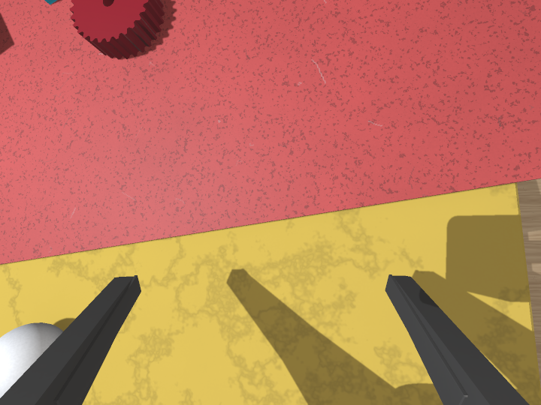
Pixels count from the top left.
Quick one: depth of the bulb at (23, 350)?
Answer:
0.112 metres
Is the spot at (76, 85) set back farther from the camera than the spot at (192, 277)? (Y/N)
Answer:
Y
Tell me how far into the scene the gear at (118, 25) sits, measured from the camera.
Answer:
0.131 metres
Which is farther away in this picture, the spot at (5, 160) or the spot at (321, 166)?
Answer:
the spot at (5, 160)
Which is the closer of the two, the spot at (77, 154) or the spot at (459, 52)?
Answer:
the spot at (459, 52)
Find the distance between the spot at (186, 205) and the camera.
Answer:
0.130 metres
